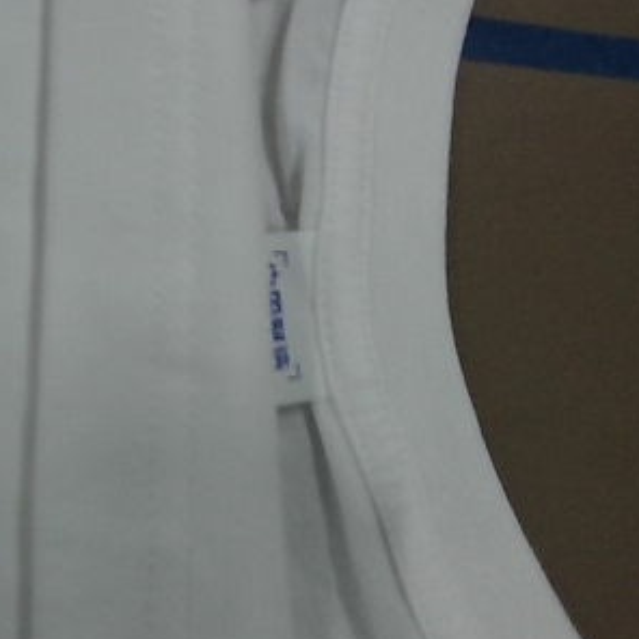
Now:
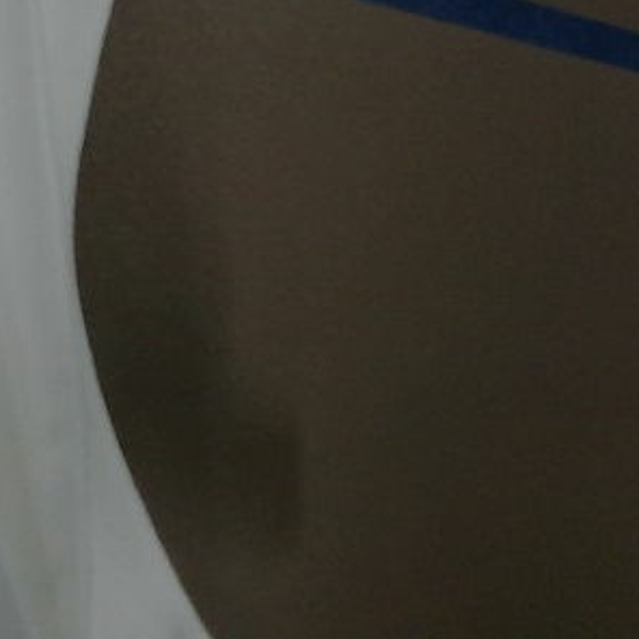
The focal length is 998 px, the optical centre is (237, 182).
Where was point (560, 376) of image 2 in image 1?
out of view
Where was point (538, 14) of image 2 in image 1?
out of view
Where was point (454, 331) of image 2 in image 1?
out of view
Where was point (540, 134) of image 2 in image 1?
out of view
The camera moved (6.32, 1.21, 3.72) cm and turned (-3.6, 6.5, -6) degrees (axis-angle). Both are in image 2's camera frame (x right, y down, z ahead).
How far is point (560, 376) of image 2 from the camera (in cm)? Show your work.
Match in image 1: out of view, so can't triangulate
Depth ≈ 22.4 cm
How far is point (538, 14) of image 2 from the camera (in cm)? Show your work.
Match in image 1: out of view, so can't triangulate
Depth ≈ 23.1 cm
